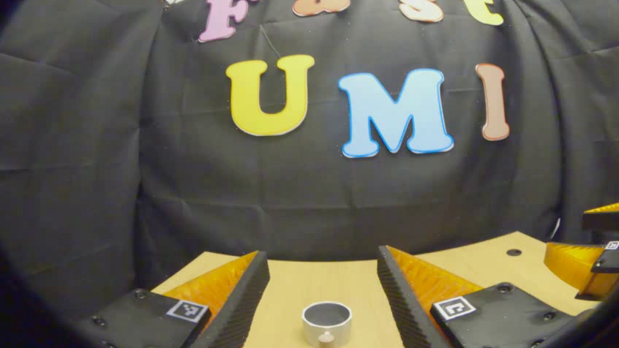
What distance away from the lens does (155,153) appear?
0.760 metres

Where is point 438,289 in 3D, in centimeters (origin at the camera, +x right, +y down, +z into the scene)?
(5.5, 6.1, 8.0)

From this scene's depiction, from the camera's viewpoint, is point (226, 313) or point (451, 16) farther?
point (451, 16)

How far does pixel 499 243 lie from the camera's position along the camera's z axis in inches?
22.04

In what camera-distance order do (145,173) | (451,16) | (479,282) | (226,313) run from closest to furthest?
(226,313) → (479,282) → (451,16) → (145,173)

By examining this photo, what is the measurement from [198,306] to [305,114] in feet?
2.214

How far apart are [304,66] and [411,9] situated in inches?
18.89

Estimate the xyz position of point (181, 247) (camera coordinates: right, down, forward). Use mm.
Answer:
(-523, 359, 824)

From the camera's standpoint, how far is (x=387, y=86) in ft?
2.108

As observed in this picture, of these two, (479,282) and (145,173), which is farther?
(145,173)

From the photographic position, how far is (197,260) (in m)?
0.680

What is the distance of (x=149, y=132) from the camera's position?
742 mm

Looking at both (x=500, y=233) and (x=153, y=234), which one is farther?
(x=153, y=234)

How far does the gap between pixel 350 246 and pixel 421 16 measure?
0.950 meters

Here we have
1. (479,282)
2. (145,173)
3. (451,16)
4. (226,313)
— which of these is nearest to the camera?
(226,313)

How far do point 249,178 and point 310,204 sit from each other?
0.712ft

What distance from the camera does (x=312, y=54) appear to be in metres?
0.668

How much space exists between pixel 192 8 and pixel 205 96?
0.500m

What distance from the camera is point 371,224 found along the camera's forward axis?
2.329 feet

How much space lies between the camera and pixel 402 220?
69.4 centimetres

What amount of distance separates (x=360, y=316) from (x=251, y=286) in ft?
1.375

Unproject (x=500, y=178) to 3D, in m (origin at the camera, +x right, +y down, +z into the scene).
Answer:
(0.662, 0.042, 0.617)

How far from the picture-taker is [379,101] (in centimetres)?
64.2
